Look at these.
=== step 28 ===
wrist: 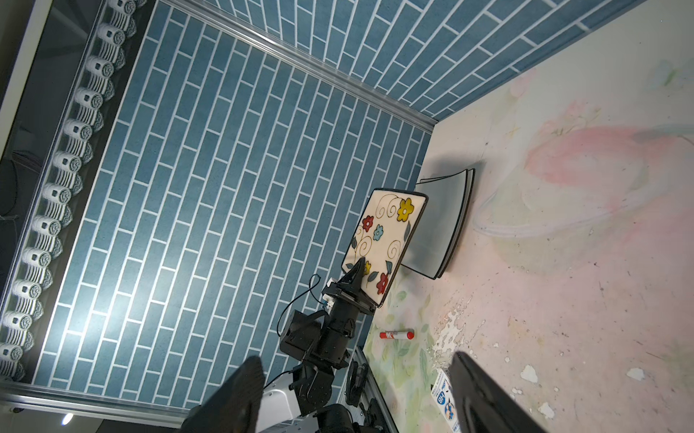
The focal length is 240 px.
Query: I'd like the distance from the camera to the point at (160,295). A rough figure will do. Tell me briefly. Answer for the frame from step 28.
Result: 682mm from the camera.
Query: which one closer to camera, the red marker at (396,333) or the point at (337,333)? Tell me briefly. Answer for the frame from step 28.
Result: the point at (337,333)
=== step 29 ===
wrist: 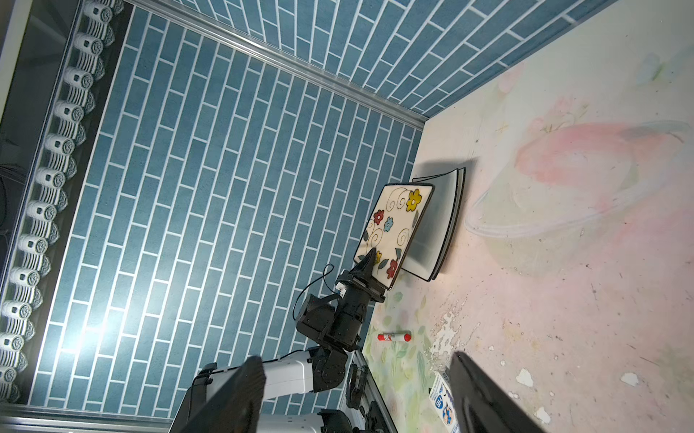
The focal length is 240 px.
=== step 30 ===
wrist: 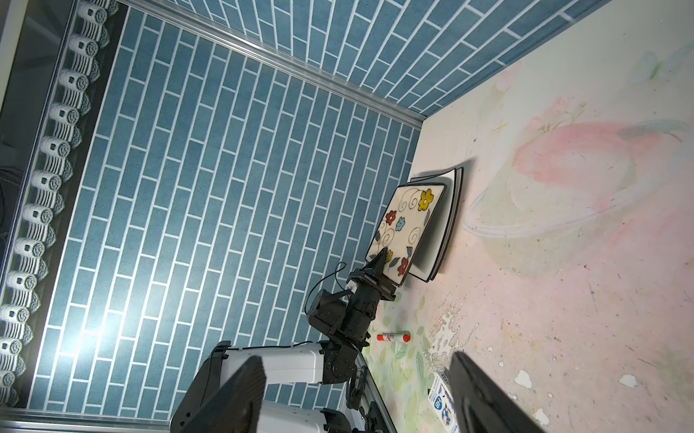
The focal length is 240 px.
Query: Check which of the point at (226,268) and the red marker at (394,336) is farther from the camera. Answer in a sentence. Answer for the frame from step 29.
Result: It's the point at (226,268).
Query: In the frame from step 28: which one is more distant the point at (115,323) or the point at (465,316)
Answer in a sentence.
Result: The point at (115,323) is further.
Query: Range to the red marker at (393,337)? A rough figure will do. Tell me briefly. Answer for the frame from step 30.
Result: Somewhere near 588mm.
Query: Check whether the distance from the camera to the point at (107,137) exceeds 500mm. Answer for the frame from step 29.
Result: Yep.
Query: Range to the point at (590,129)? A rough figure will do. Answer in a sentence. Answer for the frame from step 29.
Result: The point at (590,129) sits about 300mm away.
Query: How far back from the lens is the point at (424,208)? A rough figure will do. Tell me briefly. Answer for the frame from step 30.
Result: Estimated at 504mm.
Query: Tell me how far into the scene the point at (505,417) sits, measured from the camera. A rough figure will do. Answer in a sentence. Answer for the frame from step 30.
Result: The point at (505,417) sits about 60mm away.
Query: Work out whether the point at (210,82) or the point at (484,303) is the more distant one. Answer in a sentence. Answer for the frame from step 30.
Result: The point at (210,82) is further.
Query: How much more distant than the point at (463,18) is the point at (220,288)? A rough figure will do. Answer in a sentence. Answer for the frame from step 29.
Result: It's 279mm deeper.
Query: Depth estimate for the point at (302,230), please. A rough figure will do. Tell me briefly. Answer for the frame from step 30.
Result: 751mm from the camera.
